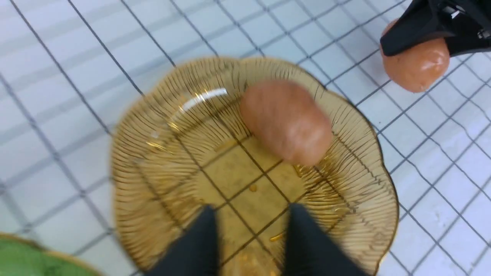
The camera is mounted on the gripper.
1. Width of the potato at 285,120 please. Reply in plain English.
The potato at 285,120 measures 6.2 centimetres across.
